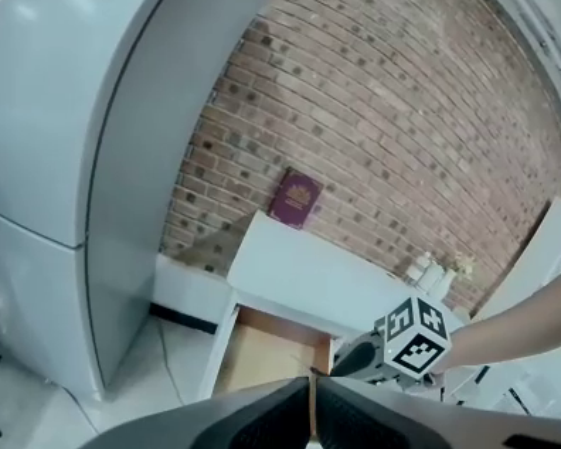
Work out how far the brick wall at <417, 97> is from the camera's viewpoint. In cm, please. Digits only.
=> 81.6
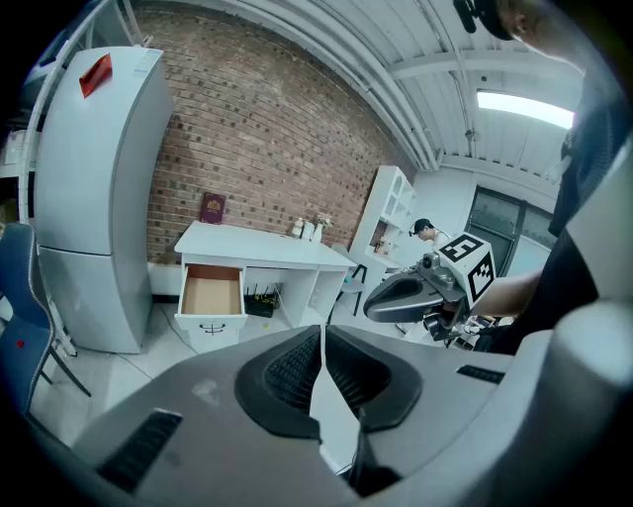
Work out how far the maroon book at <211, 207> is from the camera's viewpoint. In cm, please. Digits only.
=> 92.4
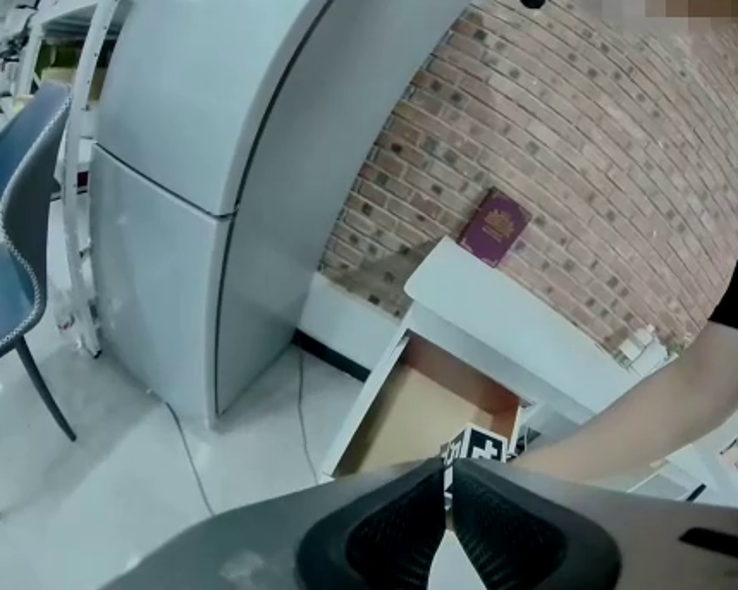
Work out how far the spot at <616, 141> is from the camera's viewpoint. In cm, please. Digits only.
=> 55.6
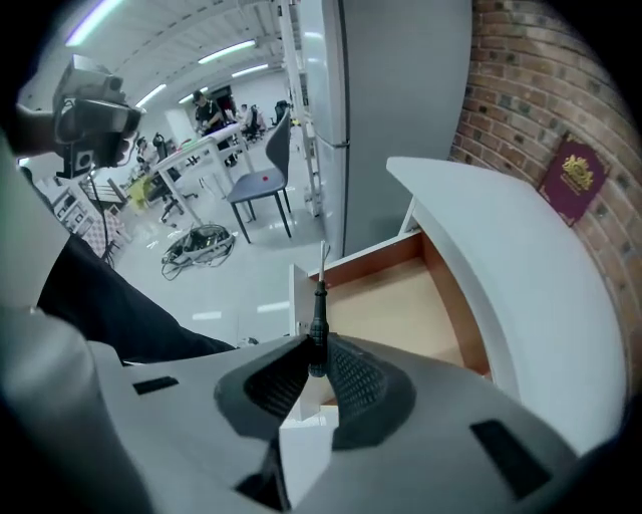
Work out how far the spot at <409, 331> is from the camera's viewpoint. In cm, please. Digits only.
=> 27.9
